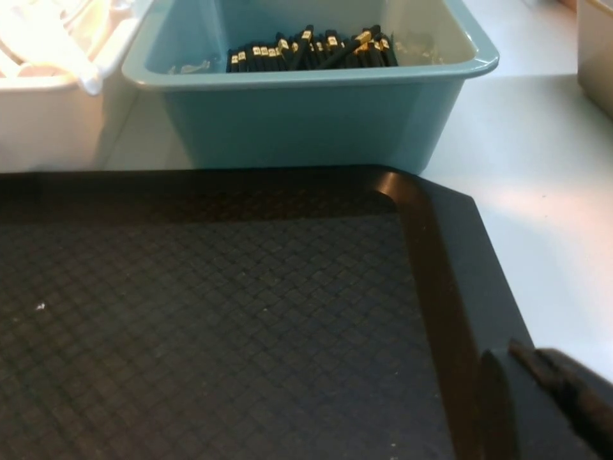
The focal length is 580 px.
How much extra distance from the camera does the point at <89, 258> have compared with the point at <329, 406>? Measure in mm.

81

Between the point at <34, 361> and the point at <229, 281>, which is further from where the shot was taken?

point at <229, 281>

Estimate depth: the point at <341, 21>. Measure in mm.

560

What's the distance to the point at <442, 287> from the camera position? Measure in mm.

300

